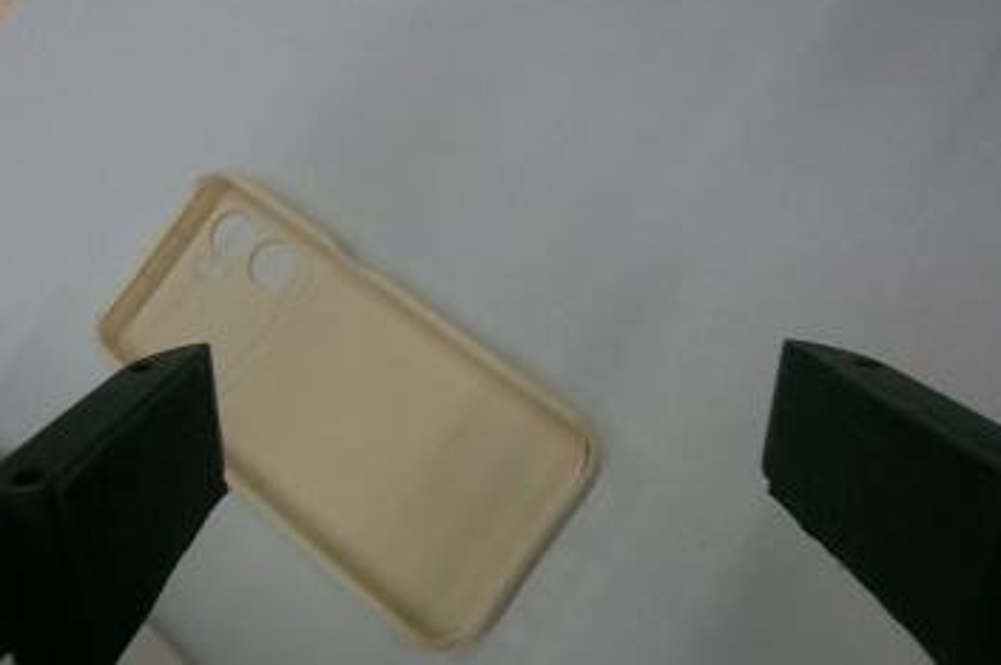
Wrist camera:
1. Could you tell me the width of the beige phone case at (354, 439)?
8.5 centimetres wide.
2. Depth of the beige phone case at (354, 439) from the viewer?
Roughly 20.2 centimetres.
